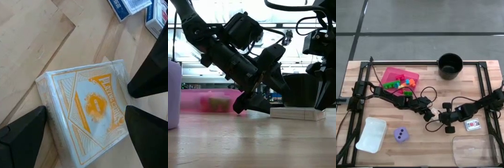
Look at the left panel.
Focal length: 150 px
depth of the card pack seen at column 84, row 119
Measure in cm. 10 cm.
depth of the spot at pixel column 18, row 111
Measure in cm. 9 cm.
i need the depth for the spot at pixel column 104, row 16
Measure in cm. 18 cm.
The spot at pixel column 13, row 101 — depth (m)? 0.09 m.
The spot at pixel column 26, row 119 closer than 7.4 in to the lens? Yes.
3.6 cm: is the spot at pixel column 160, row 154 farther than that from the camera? Yes.
